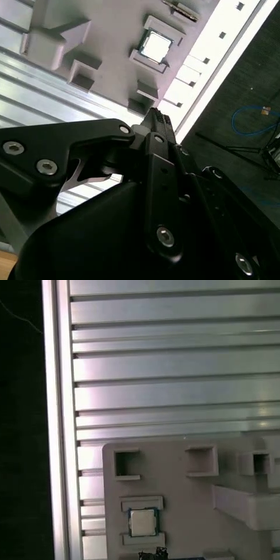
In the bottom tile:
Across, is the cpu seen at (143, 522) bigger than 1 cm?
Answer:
yes
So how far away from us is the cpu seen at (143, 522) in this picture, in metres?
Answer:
0.356 m
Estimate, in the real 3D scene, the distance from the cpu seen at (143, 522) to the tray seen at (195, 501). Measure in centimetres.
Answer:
7.5 cm
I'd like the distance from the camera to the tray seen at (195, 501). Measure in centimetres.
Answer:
37.2 cm
